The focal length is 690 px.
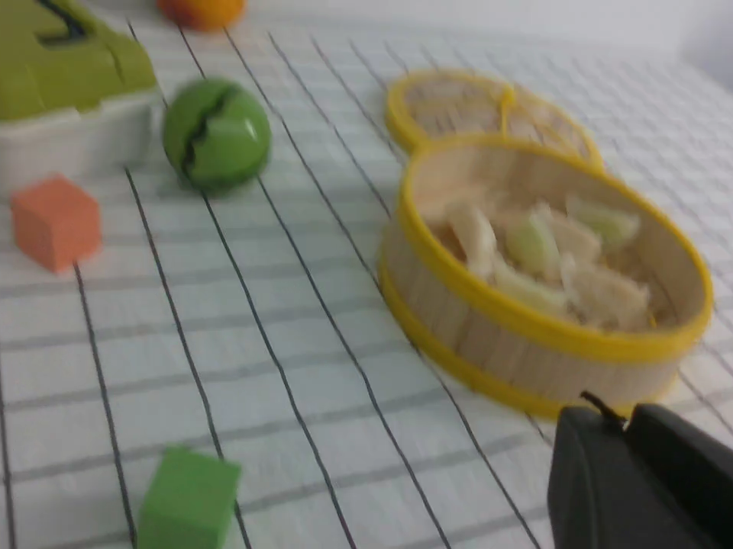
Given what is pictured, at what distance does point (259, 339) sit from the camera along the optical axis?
42.5 cm

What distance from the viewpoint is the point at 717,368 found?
0.548 metres

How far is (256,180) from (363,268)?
12.5cm

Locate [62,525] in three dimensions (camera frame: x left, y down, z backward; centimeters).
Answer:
(13.4, 11.1, -30.1)

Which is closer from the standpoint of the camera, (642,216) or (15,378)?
(15,378)

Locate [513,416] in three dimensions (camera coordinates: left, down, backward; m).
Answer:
(-0.092, 0.089, -0.432)

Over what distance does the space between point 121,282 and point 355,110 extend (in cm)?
37.1

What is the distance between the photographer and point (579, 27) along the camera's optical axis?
3.307 feet

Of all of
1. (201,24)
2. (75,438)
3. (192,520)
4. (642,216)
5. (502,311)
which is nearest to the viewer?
(192,520)

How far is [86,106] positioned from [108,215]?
73mm

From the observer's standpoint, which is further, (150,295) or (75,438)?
(150,295)

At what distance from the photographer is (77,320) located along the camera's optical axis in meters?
0.394

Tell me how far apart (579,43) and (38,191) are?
88.5 cm

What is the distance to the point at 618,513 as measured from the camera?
8.7 cm

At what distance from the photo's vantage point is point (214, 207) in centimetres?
51.3

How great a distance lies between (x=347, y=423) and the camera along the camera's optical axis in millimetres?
394

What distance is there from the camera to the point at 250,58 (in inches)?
28.96
